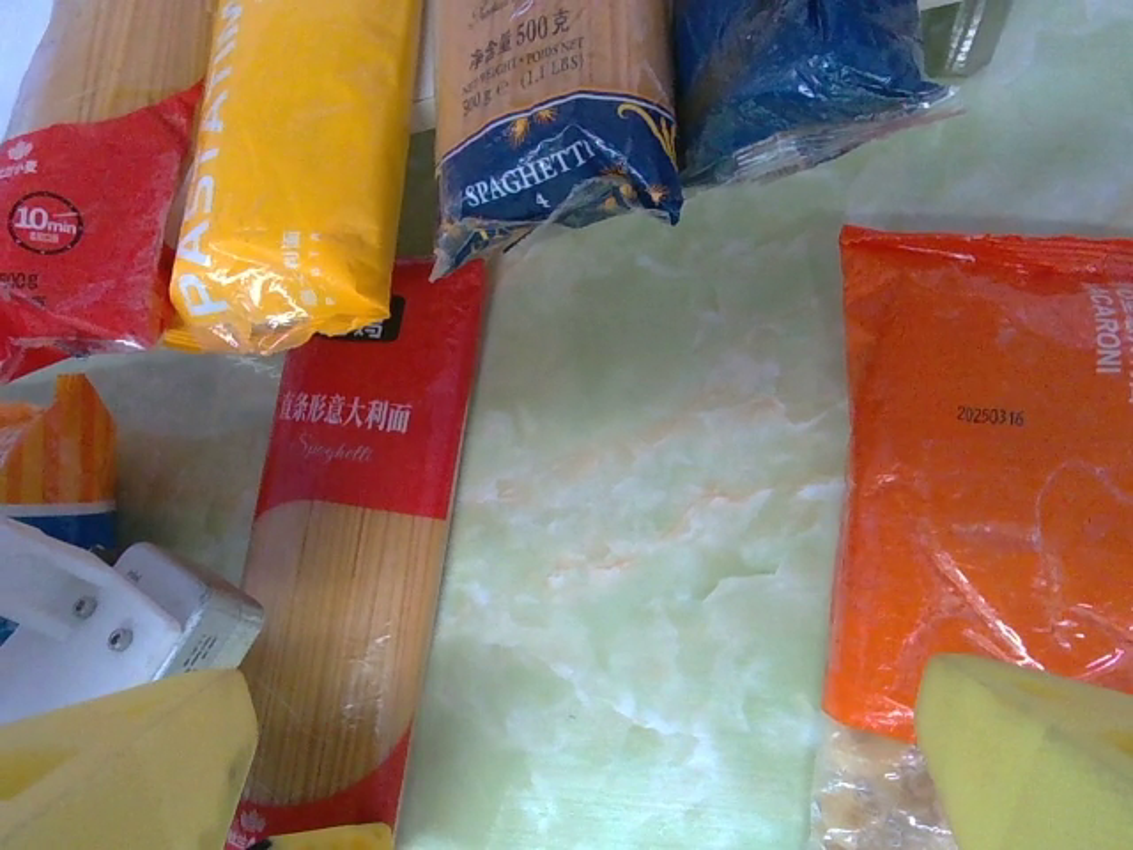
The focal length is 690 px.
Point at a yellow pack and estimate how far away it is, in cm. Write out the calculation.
Position in the image: (289, 231)
Edges: (196, 161), (401, 185)
Size in pixels = √((401 − 196)² + (185 − 161)²) = 206 px
Actual size ≈ 6.7 cm
Distance = focal length × actual size ÷ size in pixels = 690 × 6.7 ÷ 206 = 22.4 cm
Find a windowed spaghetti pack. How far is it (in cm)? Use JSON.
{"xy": [96, 137], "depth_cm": 24.0}
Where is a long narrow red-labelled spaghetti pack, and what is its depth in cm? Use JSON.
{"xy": [367, 434], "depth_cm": 26.7}
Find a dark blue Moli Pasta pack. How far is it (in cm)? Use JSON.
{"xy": [556, 128], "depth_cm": 18.0}
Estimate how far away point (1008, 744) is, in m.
0.07
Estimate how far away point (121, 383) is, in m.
0.35
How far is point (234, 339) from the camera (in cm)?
21.9
